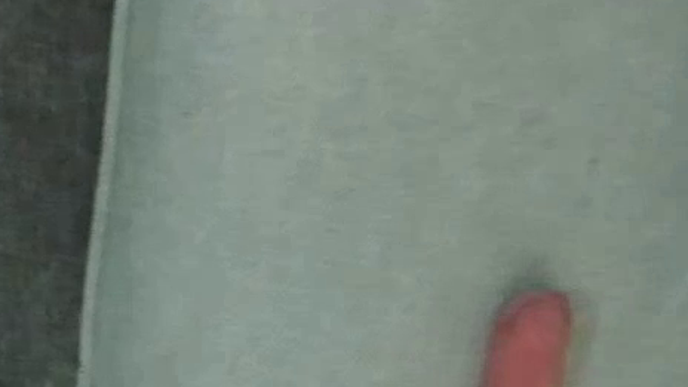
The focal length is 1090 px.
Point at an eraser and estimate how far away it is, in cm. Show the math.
Location: (525, 368)
Opposite edges: (480, 360), (567, 373)
Span in the image = √((567 - 480)² + (373 - 360)²) = 88 px
Actual span ≈ 2.9 cm
Depth = focal length × actual span / span in the image = 1090 × 2.9 / 88 = 35.9 cm
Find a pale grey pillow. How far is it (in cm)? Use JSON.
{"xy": [309, 144], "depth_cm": 33.2}
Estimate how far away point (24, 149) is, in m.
0.50
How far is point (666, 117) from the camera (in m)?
0.34
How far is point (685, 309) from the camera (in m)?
0.37
